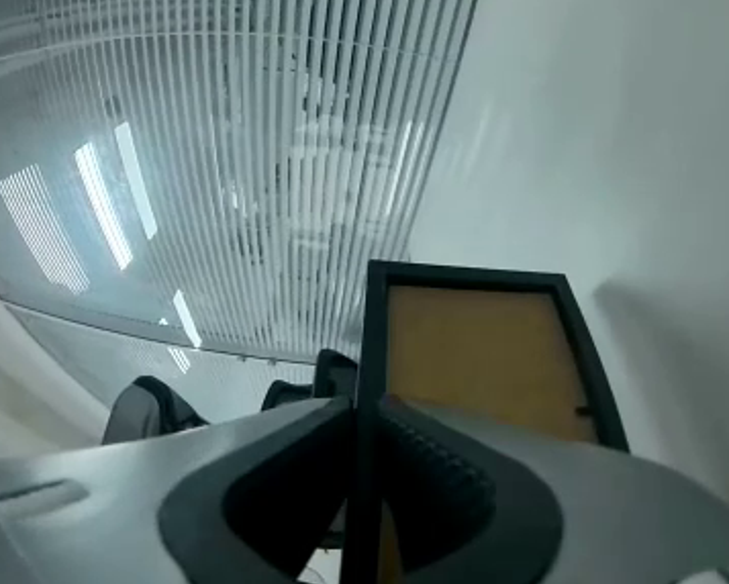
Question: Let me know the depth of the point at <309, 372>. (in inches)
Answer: 44.5 in

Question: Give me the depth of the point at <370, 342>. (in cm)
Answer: 12.5 cm

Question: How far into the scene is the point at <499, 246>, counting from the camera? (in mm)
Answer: 270 mm

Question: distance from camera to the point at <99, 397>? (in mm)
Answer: 1742 mm

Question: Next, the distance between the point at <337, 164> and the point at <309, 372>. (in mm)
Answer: 817 mm

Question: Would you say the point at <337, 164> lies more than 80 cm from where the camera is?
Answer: No

